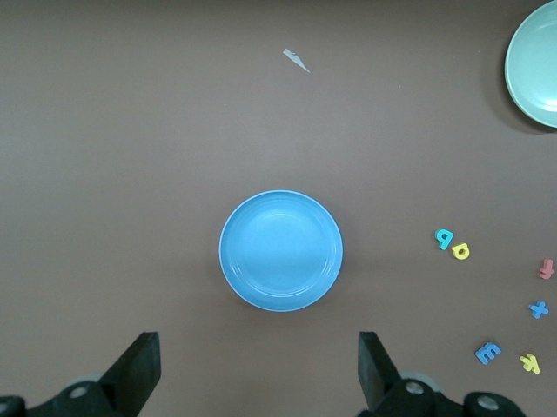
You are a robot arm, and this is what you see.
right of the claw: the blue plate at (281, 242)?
yes
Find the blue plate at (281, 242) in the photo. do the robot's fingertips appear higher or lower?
lower
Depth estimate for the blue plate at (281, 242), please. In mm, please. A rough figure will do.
558
